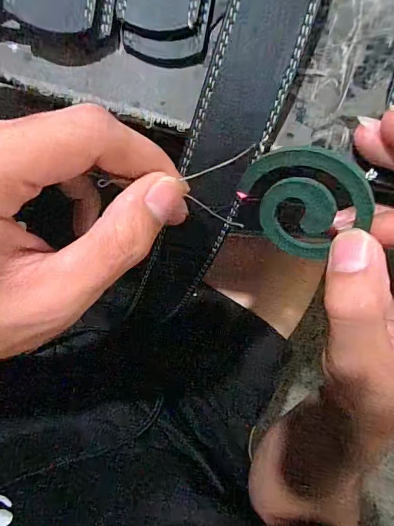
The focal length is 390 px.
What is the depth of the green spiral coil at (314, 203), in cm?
16.0
